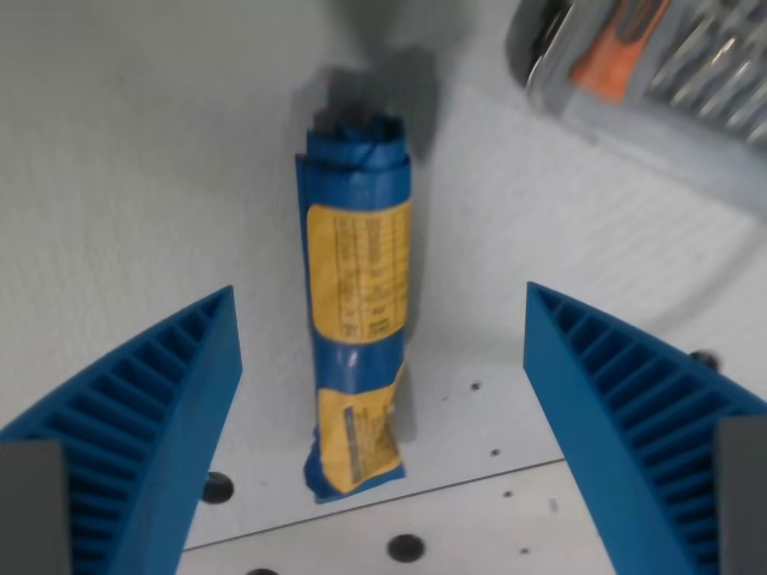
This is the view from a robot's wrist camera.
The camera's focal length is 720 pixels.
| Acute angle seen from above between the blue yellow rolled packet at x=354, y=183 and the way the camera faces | 3 deg |
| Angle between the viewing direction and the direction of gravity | 27 deg |
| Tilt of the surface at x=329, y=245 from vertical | 54 deg |
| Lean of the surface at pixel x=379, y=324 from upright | 68 deg |
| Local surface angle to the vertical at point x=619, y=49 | 88 deg |
